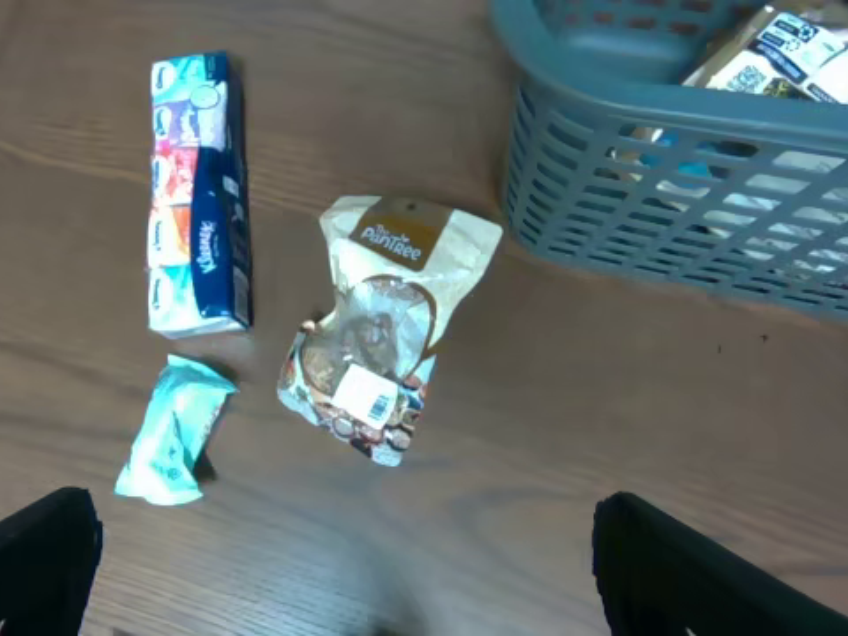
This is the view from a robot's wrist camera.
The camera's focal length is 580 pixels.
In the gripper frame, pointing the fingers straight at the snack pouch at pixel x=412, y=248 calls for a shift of 5.6 centimetres to the right and 8.3 centimetres down.
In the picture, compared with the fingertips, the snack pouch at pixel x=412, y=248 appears higher.
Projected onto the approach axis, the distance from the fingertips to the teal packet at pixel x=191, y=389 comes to 31.7 centimetres.
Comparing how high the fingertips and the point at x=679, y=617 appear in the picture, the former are higher.
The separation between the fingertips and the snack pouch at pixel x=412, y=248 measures 39.1 centimetres.
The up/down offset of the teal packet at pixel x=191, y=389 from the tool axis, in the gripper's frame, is 18.1 centimetres down.
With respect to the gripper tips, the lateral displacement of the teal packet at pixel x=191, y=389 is 12.2 centimetres to the left.
